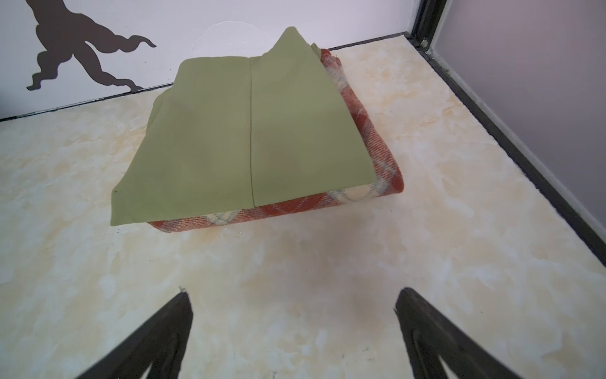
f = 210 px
Counting only the direction the gripper points, the plaid skirt located at column 377, row 144 is ahead of the jaw tips by 13.4 cm.
To bring the jaws onto the olive-green skirt located at column 249, row 131 vertically in the wrist view, the gripper should travel 3.5 cm up.
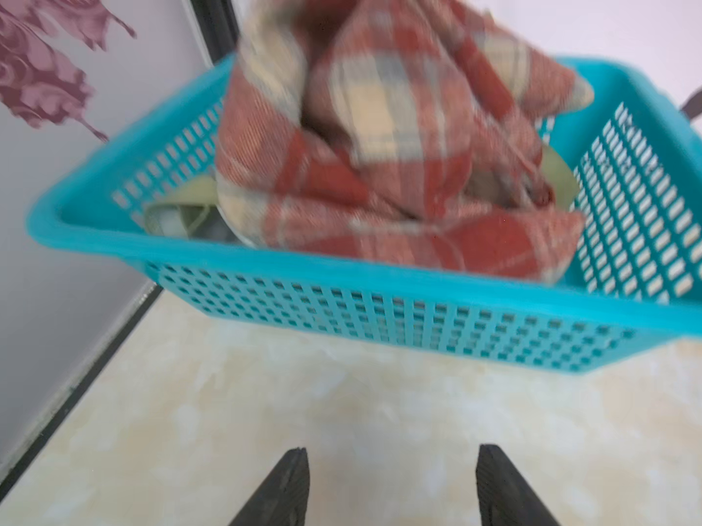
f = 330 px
Counting only the direction the gripper points, the turquoise basket located at column 422, row 321 is ahead of the jaw tips by 8.9 cm.
